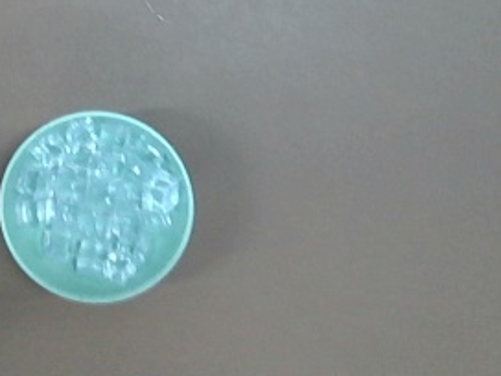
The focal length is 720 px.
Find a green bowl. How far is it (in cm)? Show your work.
Location: (56, 275)
Endpoints: (54, 122), (139, 294)
Size in the image = √((139 - 54)² + (294 - 122)²) = 192 px
Real size ≈ 13.5 cm
Distance = focal length · real size / size in the image = 720 · 13.5 / 192 = 50.6 cm
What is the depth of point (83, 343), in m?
0.562
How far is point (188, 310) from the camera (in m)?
0.560
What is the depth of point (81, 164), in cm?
50.9
